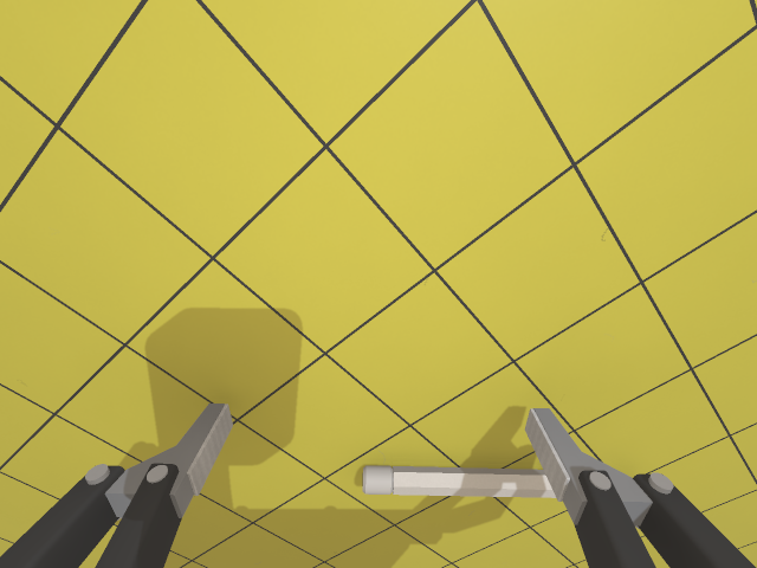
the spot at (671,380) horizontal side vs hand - right
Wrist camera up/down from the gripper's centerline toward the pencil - down
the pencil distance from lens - 13cm
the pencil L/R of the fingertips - right
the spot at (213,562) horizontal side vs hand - left
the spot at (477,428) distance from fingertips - 4cm
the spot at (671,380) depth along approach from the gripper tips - 1cm
